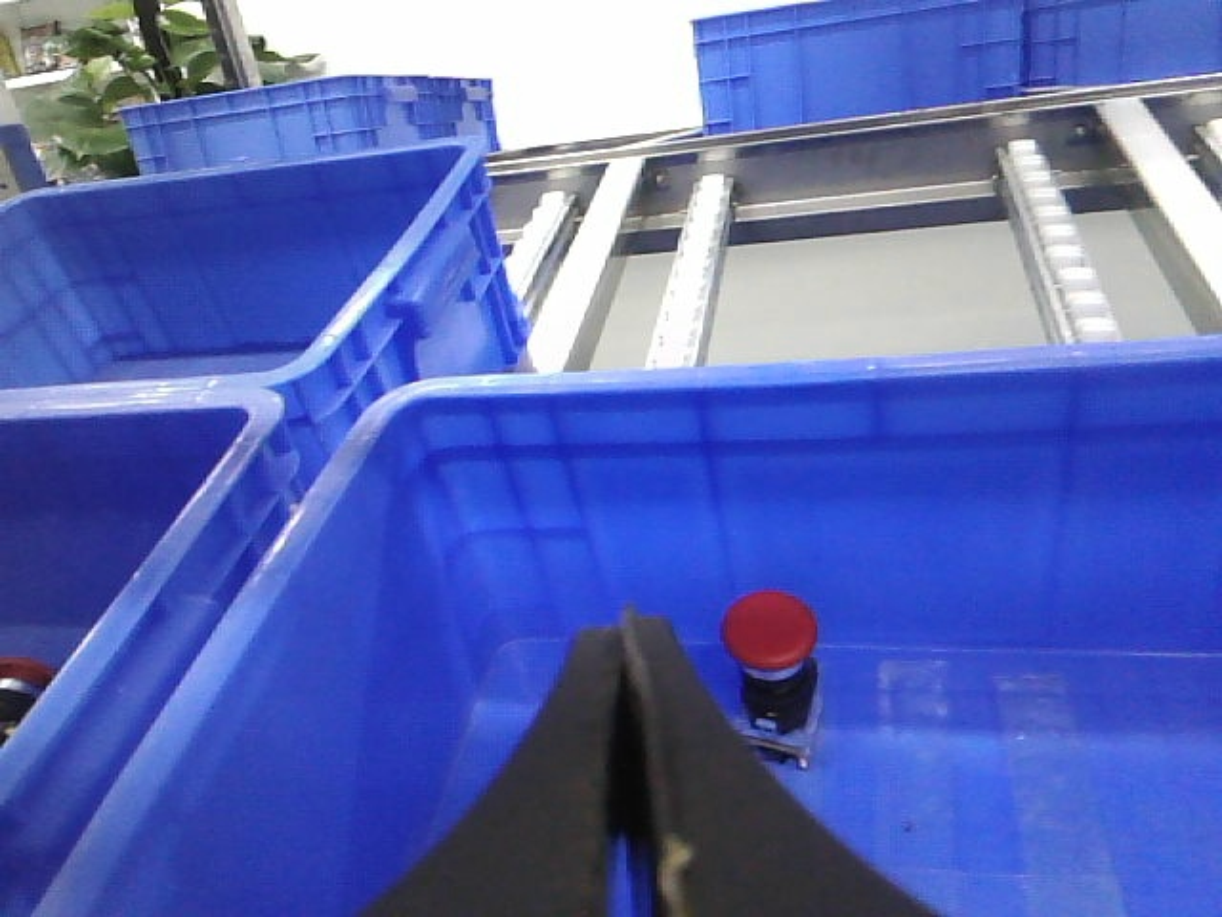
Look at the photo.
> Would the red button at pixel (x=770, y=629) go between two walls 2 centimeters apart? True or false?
false
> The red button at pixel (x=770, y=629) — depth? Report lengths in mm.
It's about 380 millimeters away.
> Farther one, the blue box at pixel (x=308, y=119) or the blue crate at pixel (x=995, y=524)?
The blue box is further away.
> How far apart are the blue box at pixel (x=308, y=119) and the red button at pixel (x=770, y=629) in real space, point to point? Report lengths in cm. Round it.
Estimated: 135 centimeters.
